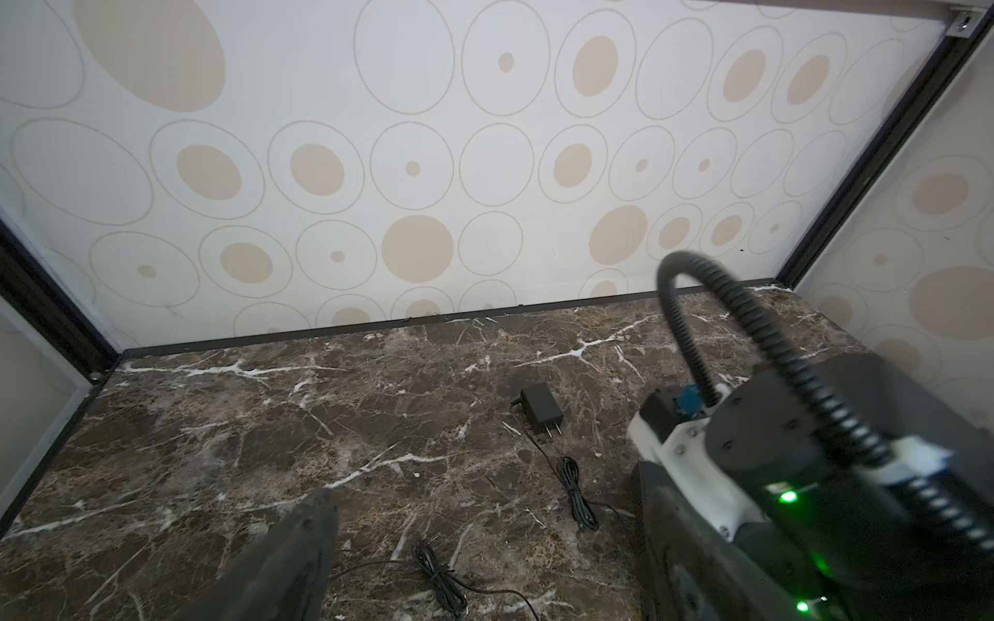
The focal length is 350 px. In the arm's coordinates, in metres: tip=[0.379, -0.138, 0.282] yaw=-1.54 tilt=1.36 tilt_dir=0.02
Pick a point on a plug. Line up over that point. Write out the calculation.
Plug: pixel (543, 412)
Spot straight below the gripper: below the image
Offset right in the image ≈ 0.082 m
Offset up in the image ≈ 0.209 m
Image right, in the arm's axes = (cos(yaw), sin(yaw)) = (cos(-1.54), sin(-1.54)) = (0.031, -1.000)
Image up, in the arm's axes = (-sin(yaw), cos(yaw)) = (1.000, 0.031)
Move = offset right × image right + offset up × image up = 0.082 × (0.031, -1.000) + 0.209 × (1.000, 0.031) = (0.212, -0.076) m
New position = tip + move = (0.379, -0.138) + (0.212, -0.076) = (0.591, -0.214) m
Distance to move = √(0.212² + (-0.076)²) = 0.225 m
Lined up already (within 0.02 m)? 0.225 ≥ 0.02, so no
